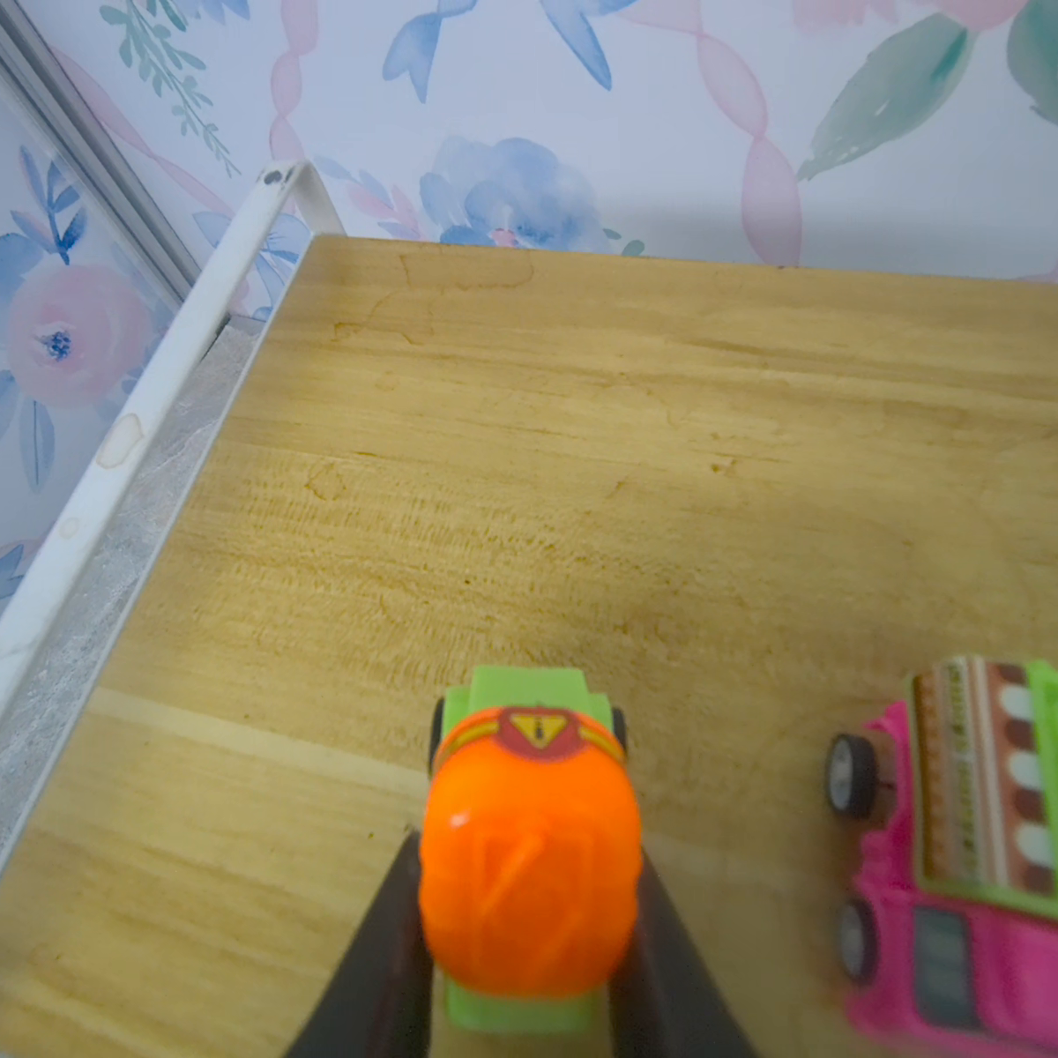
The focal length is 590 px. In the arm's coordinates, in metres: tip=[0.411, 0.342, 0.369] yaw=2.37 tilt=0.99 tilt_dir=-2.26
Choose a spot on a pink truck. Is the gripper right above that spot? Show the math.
Pink truck: pixel (978, 979)
Going straight down, the gripper lands at: (511, 866)
Error right in the picture ~ 0.059 m
Error up in the picture ~ -0.012 m
Picture right, in the arm's axes = (cos(yaw), sin(yaw)) = (cos(2.37), sin(2.37)) = (-0.717, 0.697)
Picture up, in the arm's axes = (-sin(yaw), cos(yaw)) = (-0.697, -0.717)
Move = error right * picture right + error up * picture up = 0.059 * (-0.717, 0.697) + (-0.012) * (-0.697, -0.717) = (-0.034, 0.050) m
Target = tip + move = (0.411, 0.342) + (-0.034, 0.050) = (0.377, 0.392) m
Distance to move = sqrt((-0.034)**2 + 0.050**2) = 0.060 m
Lined up (within 0.02 m)? 0.060 >= 0.02, so no
